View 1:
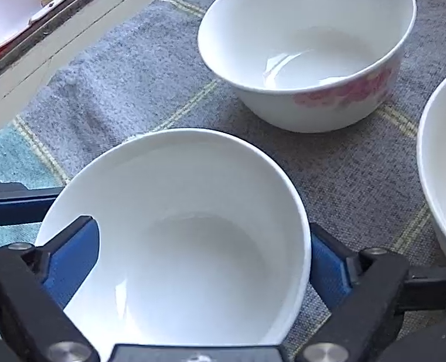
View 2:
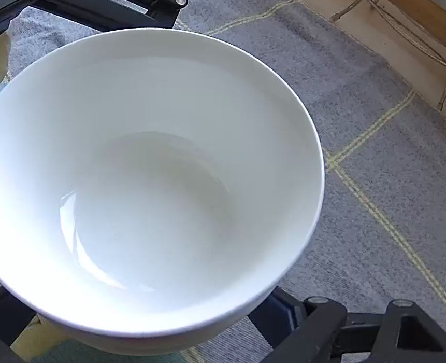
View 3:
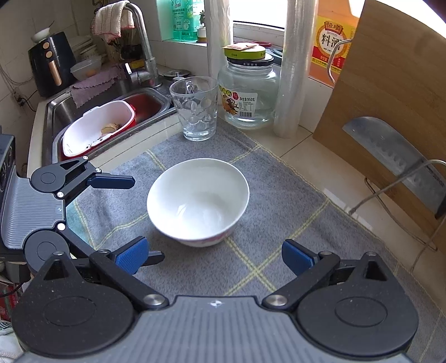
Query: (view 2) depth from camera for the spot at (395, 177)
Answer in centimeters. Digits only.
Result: 26.5
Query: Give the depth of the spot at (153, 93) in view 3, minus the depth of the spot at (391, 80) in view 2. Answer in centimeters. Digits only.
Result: 17.1
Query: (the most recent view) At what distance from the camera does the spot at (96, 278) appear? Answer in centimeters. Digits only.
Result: 7.7
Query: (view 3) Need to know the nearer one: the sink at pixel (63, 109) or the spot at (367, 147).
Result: spot at (367, 147)
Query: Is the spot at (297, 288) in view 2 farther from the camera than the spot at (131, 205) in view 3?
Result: No.
